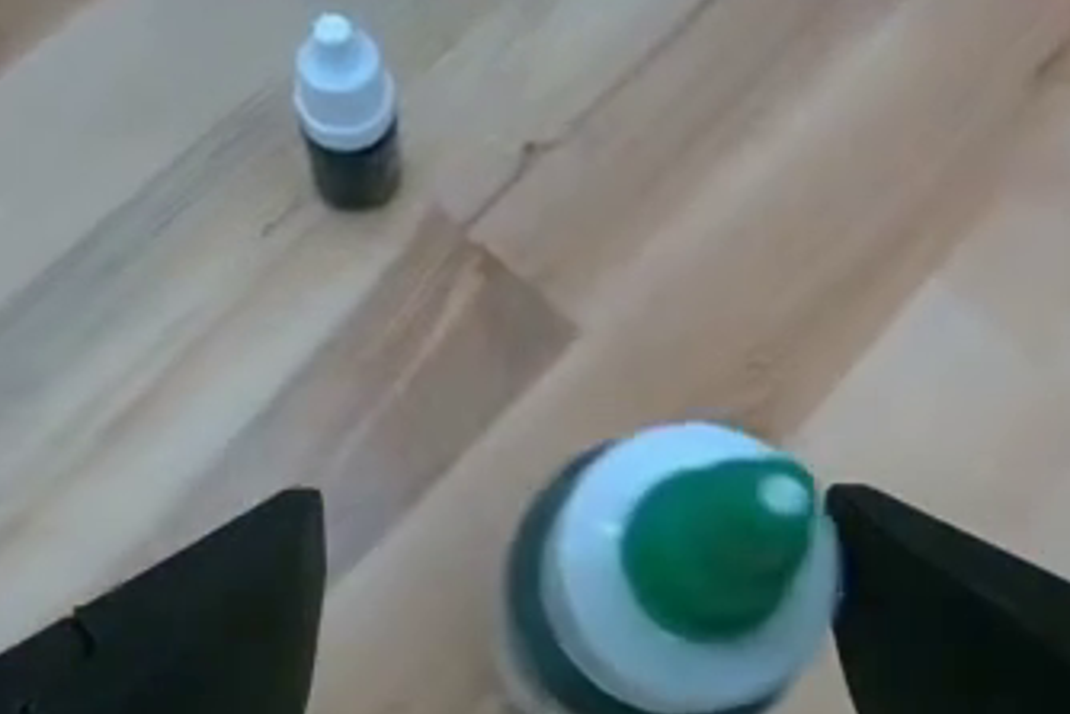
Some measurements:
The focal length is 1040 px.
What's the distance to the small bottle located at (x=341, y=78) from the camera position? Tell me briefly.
Maybe 17.9 centimeters.
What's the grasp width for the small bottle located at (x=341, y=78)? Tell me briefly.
Close to 1.7 centimeters.
